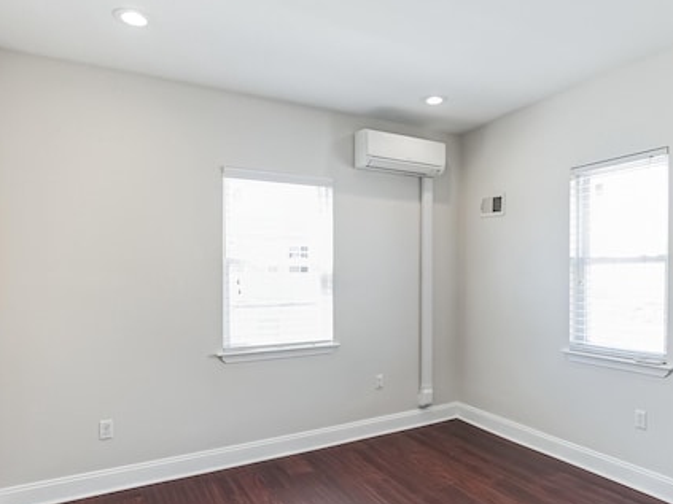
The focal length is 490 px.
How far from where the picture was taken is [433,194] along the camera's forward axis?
4.28m

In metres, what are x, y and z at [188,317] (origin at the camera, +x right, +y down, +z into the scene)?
(-0.97, 0.44, 3.37)

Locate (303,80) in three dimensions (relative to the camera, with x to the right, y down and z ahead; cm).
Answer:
(-21, -114, 332)

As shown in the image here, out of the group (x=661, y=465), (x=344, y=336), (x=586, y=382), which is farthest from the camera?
(x=344, y=336)

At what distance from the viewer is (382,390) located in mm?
4015

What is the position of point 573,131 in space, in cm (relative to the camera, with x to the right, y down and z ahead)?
(167, -85, 328)

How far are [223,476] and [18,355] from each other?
1.41 metres

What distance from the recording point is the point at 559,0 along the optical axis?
2247 millimetres

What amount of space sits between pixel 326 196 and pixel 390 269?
0.82m

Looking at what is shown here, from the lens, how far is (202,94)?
137 inches

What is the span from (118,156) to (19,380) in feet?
4.68

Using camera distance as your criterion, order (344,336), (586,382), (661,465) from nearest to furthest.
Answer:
(661,465) → (586,382) → (344,336)

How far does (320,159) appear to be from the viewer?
3.82 metres

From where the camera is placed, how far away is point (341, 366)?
3.86 metres

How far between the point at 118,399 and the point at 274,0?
2.50 m

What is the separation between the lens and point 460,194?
14.4 feet

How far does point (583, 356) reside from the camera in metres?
3.15

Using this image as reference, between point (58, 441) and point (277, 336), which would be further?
point (277, 336)

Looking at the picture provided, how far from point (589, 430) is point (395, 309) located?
173cm

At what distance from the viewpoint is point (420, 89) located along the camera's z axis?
344 centimetres

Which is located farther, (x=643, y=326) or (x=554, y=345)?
(x=554, y=345)

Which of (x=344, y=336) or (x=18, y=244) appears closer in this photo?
(x=18, y=244)

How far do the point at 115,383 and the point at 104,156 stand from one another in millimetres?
1410
